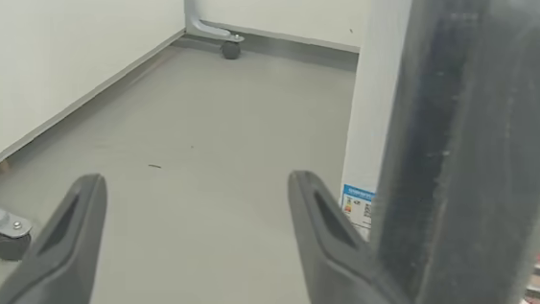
### point (9, 257) or point (194, 217) nearer to camera
A) point (194, 217) B) point (9, 257)
B)

### point (200, 243) or point (191, 166) nearer to camera
A) point (200, 243) B) point (191, 166)
A)

### point (296, 138) or point (2, 253) nearer to camera
A) point (2, 253) B) point (296, 138)
A)

### How far is point (266, 136) from where the picture was taken?
A) 0.512 m B) 0.989 m C) 0.265 m D) 1.911 m
B)

### need distance point (266, 136) to point (200, 243)
A) 0.191 m B) 0.072 m C) 0.312 m D) 0.117 m
C)

### I'd like to know the distance between point (2, 253) and point (194, 217).
A) 0.305 m B) 0.083 m C) 0.159 m D) 0.043 m
A)

### How far is point (9, 257) located from point (191, 166)?
A) 0.353 m B) 0.247 m C) 0.172 m
A)

